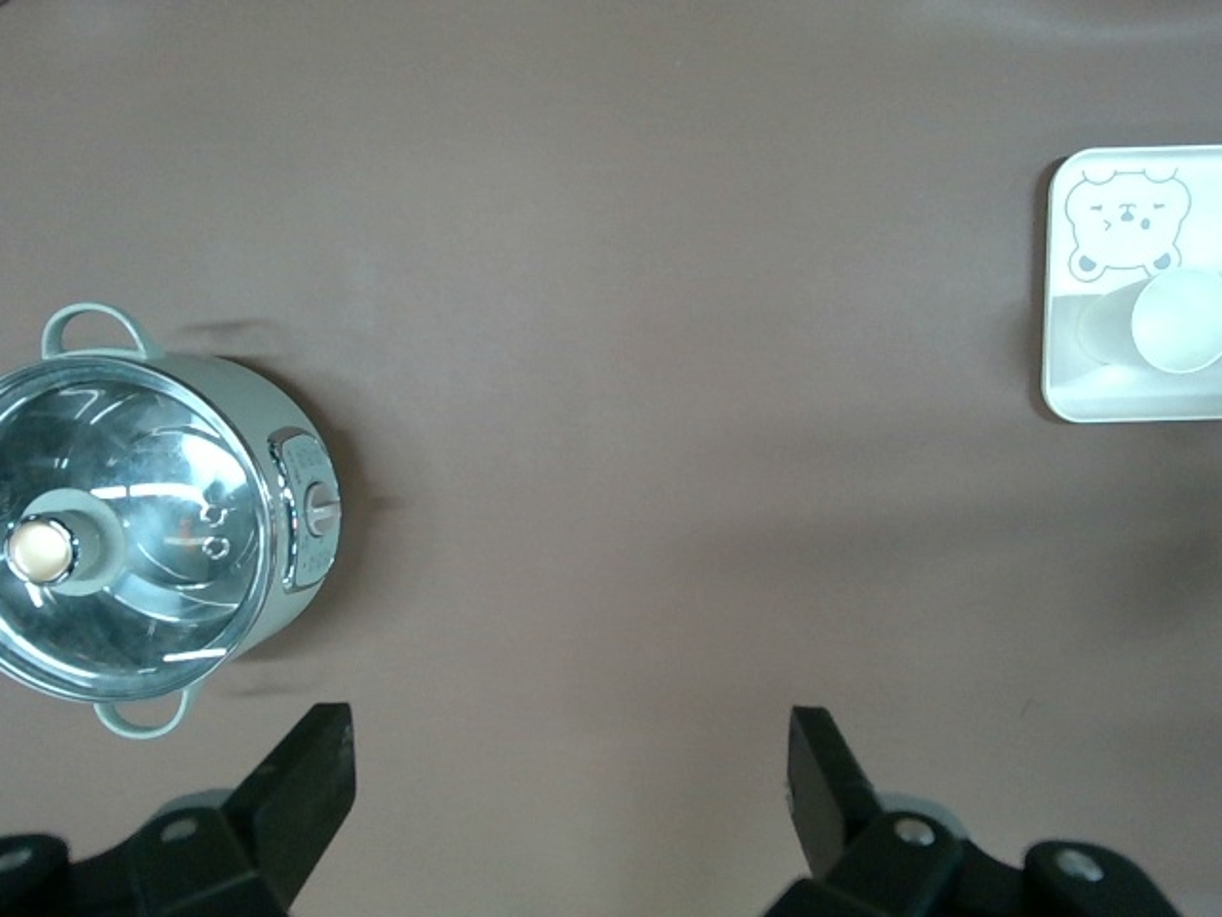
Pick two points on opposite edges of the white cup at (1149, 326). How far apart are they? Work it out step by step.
Physical size ~ 6.2 cm
Edge pixels: (1149, 279), (1149, 365)
Size in pixels = 365 - 279 = 86 px
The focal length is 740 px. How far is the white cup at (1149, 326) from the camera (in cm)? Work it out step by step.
Distance = focal length * physical size / size in pixels = 740 * 6.2 / 86 = 53.3 cm
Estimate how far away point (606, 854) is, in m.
0.668
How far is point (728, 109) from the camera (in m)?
0.600
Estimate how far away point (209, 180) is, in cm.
60.7
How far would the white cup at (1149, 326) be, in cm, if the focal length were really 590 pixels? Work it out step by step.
Distance = focal length * physical size / size in pixels = 590 * 6.2 / 86 = 42.5 cm
